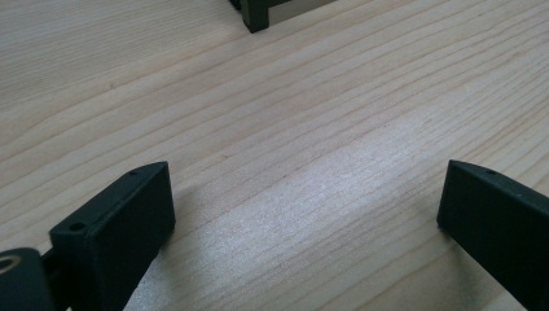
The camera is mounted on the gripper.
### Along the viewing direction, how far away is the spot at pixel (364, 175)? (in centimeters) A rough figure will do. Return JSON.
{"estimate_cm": 9}

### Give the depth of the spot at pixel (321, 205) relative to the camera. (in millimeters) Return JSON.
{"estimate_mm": 88}

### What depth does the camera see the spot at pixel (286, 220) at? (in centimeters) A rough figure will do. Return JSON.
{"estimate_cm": 9}

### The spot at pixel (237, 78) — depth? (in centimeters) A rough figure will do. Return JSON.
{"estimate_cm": 11}

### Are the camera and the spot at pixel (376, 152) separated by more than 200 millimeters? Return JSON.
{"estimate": false}

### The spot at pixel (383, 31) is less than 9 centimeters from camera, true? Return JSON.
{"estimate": false}

